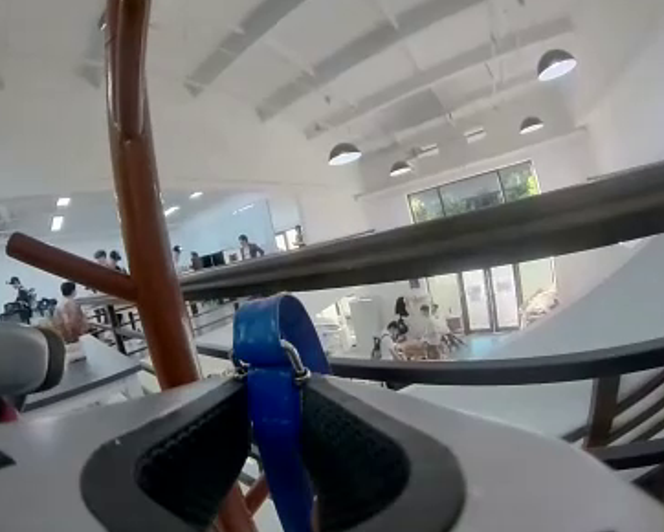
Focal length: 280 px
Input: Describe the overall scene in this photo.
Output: The view is of a large, bright room with white walls, a high ceiling and dome-shaped hanging lamps. A brown post with pegs and a blue strap are close to the camera, with dark rails beyond them. People can be seen in the background, and there are glass doors and windows with greenery outside.
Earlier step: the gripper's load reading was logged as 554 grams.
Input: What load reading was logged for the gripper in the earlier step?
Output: The logged load reading was 554 grams.
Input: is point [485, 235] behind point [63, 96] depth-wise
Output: No
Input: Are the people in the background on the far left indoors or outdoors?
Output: Indoors
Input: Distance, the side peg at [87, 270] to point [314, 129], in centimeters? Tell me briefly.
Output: Straight line: 566 centimeters.
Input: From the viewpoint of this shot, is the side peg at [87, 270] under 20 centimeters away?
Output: Yes
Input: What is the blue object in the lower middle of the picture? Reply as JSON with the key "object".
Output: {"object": "strap"}
